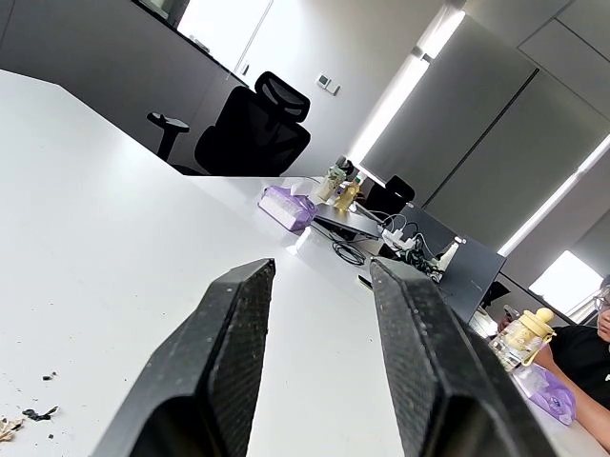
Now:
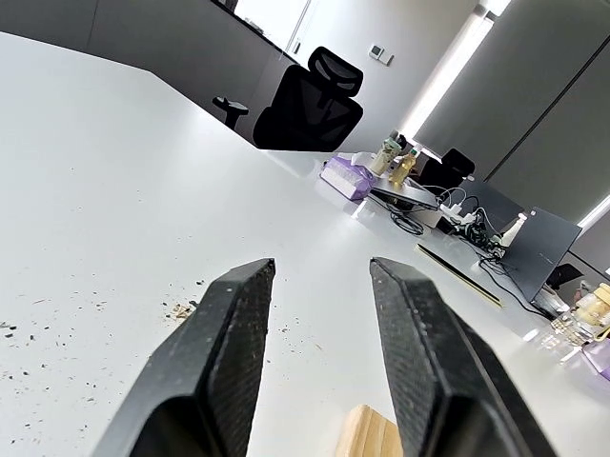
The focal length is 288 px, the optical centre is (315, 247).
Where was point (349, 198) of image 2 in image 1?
[289, 229]
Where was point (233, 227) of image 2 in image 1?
[125, 281]
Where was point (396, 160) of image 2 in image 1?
[343, 185]
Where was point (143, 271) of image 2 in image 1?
out of view
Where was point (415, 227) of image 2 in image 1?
[357, 256]
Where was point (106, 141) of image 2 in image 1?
out of view
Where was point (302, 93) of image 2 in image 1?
[249, 115]
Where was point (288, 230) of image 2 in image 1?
[205, 277]
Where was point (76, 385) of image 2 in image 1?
out of view
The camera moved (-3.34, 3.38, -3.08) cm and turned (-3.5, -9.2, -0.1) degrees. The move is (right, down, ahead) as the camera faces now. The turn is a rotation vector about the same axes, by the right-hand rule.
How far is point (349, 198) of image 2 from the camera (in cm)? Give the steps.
Same point in image 1: (289, 229)
Lens distortion: small
Corrected for the turn = (289, 229) rotated by (3.5, 9.2, 0.1) degrees = (335, 211)
Disparity in x = 335 - 349 = -14 px
Pixels from centre = 335 - 315 = 20 px
Depth = (focal length * move right - pixels from centre * move ahead) / disparity = (288 * (-3.34) - 20 * (-3.08)) / (-14) = (-961.92 - (-61.6)) / (-14) = -900.32 / (-14) = 64.3 cm
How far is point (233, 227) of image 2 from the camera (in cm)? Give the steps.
Same point in image 1: (125, 281)
Lens distortion: small
Corrected for the turn = (125, 281) rotated by (3.5, 9.2, 0.1) degrees = (186, 261)
Disparity in x = 186 - 233 = -47 px
Pixels from centre = 186 - 315 = -129 px
Depth = (focal length * move right - pixels from centre * move ahead) / disparity = (288 * (-3.34) - (-129) * (-3.08)) / (-47) = (-961.92 - 397.32) / (-47) = -1359.24 / (-47) = 28.9 cm
